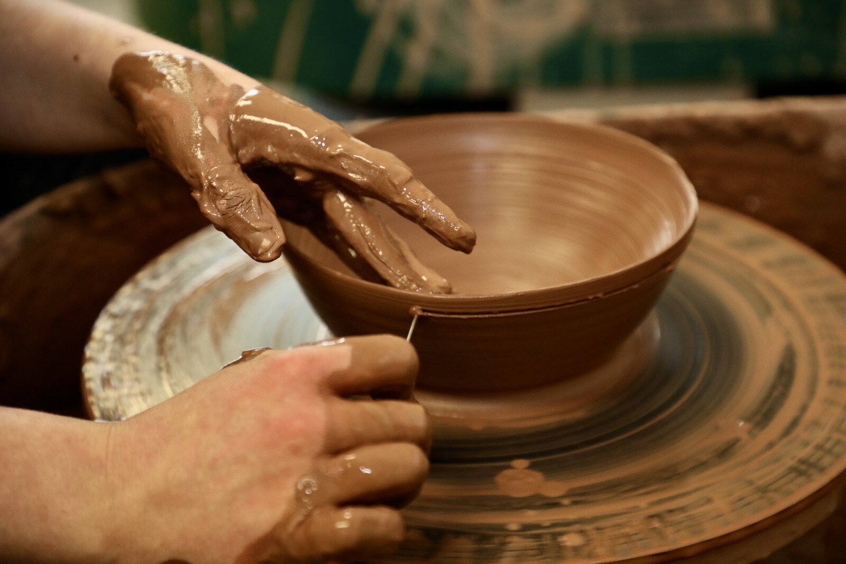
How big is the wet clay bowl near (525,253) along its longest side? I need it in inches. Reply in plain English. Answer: close to 7 inches
